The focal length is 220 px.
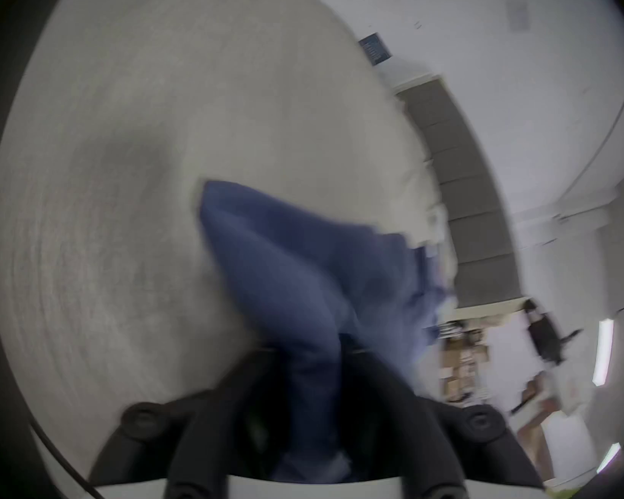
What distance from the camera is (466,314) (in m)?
0.608

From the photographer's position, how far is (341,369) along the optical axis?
0.271ft

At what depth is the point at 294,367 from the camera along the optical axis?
3.31 inches

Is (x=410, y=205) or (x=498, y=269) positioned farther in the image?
(x=498, y=269)

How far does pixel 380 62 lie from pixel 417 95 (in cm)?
25.8

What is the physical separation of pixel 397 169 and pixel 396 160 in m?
0.030

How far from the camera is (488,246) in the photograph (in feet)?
1.923

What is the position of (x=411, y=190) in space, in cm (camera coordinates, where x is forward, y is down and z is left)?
(43.3, -13.1, -22.0)

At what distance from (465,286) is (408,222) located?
1.591ft

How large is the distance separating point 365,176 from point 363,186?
2.1cm

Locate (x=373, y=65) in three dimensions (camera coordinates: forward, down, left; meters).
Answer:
(0.814, -0.954, -0.315)

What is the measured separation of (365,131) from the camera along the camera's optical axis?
26.3 cm

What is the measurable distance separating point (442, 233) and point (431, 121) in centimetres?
56.6

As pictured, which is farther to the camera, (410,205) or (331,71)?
(410,205)

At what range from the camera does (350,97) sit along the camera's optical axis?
0.818 feet

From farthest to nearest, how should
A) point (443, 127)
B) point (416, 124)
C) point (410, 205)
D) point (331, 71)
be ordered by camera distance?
point (416, 124) → point (443, 127) → point (410, 205) → point (331, 71)

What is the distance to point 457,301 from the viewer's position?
24.65 inches

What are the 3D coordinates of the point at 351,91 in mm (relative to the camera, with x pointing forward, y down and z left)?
(262, -237, -58)

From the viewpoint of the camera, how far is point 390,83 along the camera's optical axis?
36.52 inches

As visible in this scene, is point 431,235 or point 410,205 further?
point 431,235

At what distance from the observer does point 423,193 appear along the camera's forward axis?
575 millimetres

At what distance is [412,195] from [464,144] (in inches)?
22.29

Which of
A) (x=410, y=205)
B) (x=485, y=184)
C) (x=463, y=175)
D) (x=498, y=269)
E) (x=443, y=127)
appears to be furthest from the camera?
(x=443, y=127)
